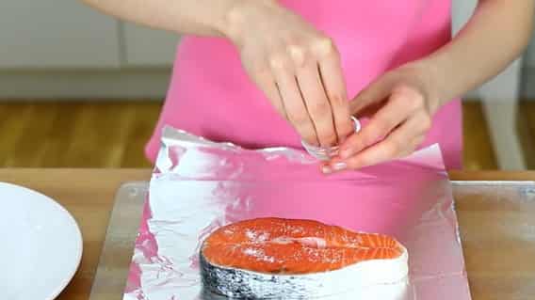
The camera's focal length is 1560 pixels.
What depth does the camera see the small glass bowl seen at [328, 150] at? Answer in a sentence.
Answer: The small glass bowl seen at [328, 150] is at a depth of 4.2 ft.
What depth would a depth sensor at the camera report for the salmon steak? Answer in a sentence.
Answer: The z-distance from the camera to the salmon steak is 4.1 ft.
Kindly provide the distance between the small glass bowl seen at [328, 150] and the salmon steak seen at [296, 259]. Answer in a sentence.
Answer: The Euclidean distance from the small glass bowl seen at [328, 150] to the salmon steak seen at [296, 259] measures 0.3 ft.
Which is farther from the spot the photo was taken from, the spot at [514, 39] or the spot at [72, 296]? Answer in a sentence.
Answer: Of the spot at [514, 39] and the spot at [72, 296], the one farther from the camera is the spot at [514, 39].
Please give distance of the spot at [499, 211] from the spot at [514, 39]. Answer in a sentence.
Answer: In the real scene, the spot at [499, 211] and the spot at [514, 39] are separated by 0.6 ft, point to point.
What's the camera depth reading for the glass cutting board? Answer in a sentence.
Answer: The glass cutting board has a depth from the camera of 4.3 ft.
